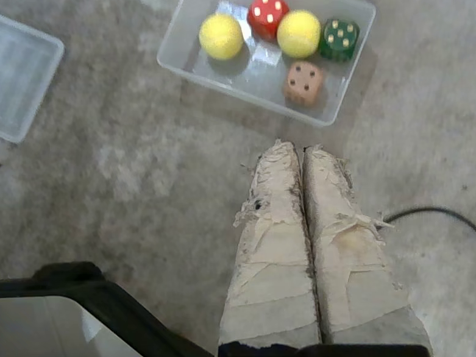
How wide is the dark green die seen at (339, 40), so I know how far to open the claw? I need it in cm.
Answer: 5.0
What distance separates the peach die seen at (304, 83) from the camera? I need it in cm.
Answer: 55.0
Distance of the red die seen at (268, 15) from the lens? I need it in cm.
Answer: 56.1
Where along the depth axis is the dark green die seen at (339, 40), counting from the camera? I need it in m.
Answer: 0.550
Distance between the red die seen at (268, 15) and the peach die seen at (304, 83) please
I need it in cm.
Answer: 11.4
